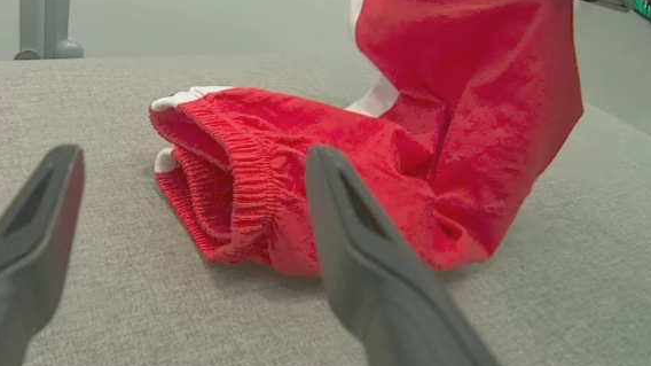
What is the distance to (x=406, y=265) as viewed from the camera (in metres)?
0.08

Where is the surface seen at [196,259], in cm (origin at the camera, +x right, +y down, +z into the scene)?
(-6.0, 3.7, 26.4)

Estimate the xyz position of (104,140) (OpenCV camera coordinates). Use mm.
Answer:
(-130, -25, 318)

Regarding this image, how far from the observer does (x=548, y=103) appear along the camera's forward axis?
30.5 cm

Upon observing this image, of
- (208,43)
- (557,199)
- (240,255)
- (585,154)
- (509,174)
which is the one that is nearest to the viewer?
(240,255)

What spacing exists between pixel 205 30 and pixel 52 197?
2.621 feet

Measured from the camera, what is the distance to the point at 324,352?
0.821ft

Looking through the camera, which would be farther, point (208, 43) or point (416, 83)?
point (208, 43)

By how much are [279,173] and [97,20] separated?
59.8cm

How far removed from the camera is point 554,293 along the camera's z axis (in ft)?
1.12

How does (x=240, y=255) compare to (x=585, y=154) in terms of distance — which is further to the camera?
(x=585, y=154)

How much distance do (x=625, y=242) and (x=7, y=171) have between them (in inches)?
14.97

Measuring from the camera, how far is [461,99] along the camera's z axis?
12.76 inches

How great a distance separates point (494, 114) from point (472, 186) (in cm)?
3.8

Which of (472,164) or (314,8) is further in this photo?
(314,8)

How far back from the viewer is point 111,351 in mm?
211

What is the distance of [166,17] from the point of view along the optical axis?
2.553ft

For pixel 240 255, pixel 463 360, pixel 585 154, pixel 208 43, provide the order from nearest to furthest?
pixel 463 360 → pixel 240 255 → pixel 585 154 → pixel 208 43

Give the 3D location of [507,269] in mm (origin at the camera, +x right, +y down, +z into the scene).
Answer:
(96, 45, 341)

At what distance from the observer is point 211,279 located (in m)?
0.26

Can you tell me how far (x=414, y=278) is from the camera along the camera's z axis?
8.3cm

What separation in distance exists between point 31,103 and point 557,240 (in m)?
0.34

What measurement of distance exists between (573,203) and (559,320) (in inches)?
5.11
